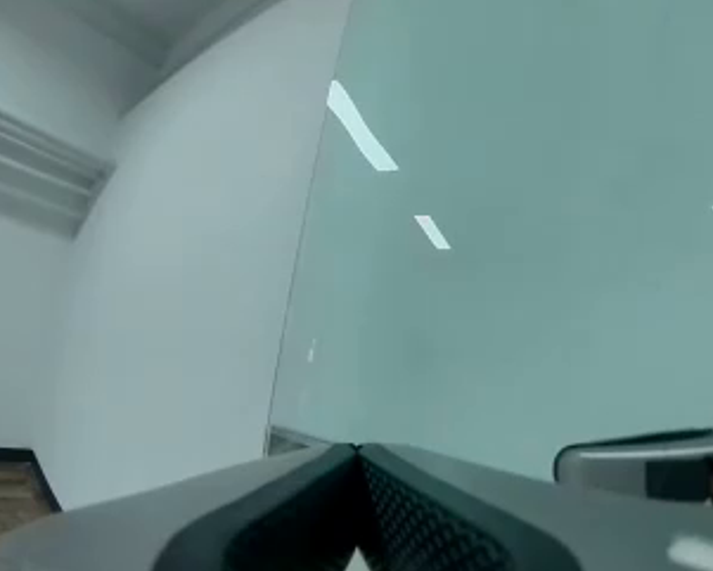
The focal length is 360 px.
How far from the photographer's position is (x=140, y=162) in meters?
1.512

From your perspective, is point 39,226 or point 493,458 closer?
point 493,458

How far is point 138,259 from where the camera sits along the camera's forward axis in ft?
3.959

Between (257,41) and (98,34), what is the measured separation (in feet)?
6.650

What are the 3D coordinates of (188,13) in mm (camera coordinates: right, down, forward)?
(-1257, -2038, 2090)

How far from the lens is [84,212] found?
2.074m

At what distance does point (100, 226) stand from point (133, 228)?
598 mm

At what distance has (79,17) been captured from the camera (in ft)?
5.923

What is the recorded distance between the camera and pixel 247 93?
3.408 feet

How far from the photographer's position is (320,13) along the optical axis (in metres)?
0.934

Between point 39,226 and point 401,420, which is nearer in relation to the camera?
point 401,420

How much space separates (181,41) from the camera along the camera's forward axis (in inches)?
87.21

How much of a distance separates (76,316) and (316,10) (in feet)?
5.933

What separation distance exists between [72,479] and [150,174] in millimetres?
1435

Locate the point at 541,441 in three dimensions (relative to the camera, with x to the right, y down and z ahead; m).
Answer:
(0.202, 0.173, 0.356)

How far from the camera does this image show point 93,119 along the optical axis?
2.024 meters

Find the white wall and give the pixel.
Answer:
(169,287)
